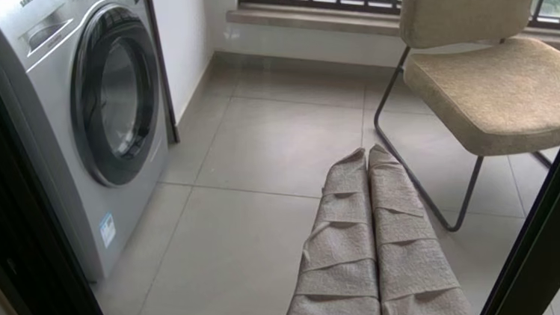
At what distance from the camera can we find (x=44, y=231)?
0.942 metres

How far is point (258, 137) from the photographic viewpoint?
6.240 ft

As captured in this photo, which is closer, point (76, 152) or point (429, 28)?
point (76, 152)

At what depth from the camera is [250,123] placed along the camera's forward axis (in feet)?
6.438

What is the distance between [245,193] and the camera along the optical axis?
168.6 cm

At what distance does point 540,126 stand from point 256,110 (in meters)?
1.106

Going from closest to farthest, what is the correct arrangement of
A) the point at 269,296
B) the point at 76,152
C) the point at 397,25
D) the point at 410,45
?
1. the point at 76,152
2. the point at 269,296
3. the point at 410,45
4. the point at 397,25

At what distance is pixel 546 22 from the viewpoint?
2.018 meters

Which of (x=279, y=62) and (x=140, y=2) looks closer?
(x=140, y=2)

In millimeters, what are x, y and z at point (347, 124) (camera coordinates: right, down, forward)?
(275, -129, 1962)

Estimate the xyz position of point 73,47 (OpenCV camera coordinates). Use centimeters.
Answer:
(-45.6, -24.0, 112.2)

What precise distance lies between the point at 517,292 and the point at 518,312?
5.2 cm

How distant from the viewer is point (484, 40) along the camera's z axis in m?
1.773

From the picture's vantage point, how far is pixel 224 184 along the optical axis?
5.633 feet

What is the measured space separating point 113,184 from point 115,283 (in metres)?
0.323

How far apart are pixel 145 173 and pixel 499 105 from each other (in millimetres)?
1119

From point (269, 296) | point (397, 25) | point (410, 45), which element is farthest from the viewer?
point (397, 25)

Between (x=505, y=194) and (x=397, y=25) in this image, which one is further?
(x=397, y=25)

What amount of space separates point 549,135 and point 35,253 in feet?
4.378

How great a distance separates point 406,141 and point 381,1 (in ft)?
2.187

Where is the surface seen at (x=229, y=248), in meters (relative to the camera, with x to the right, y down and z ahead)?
(-0.158, 0.289, 1.512)

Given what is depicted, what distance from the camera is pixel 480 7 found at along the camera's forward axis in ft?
5.392

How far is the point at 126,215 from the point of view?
1.458 metres
